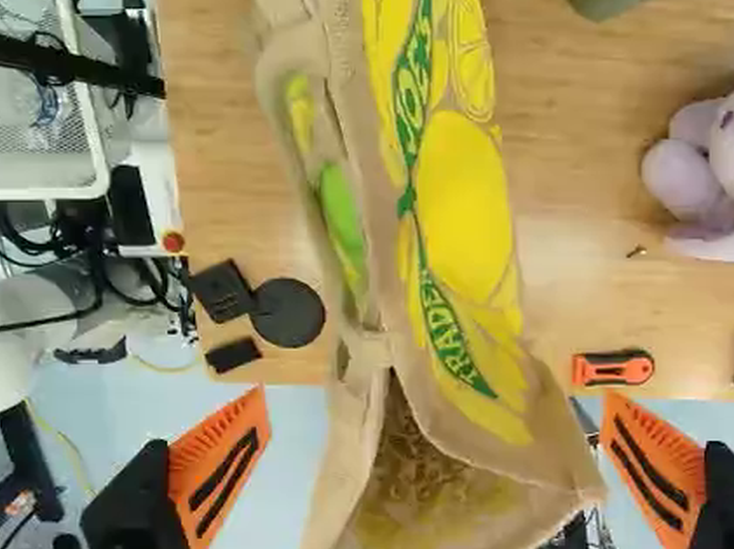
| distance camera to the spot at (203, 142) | 488 millimeters |
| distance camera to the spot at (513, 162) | 457 millimeters |
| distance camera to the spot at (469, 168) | 365 millimeters |
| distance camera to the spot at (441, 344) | 278 millimeters |
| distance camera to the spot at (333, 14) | 186 millimeters |
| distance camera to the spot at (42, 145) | 566 millimeters |
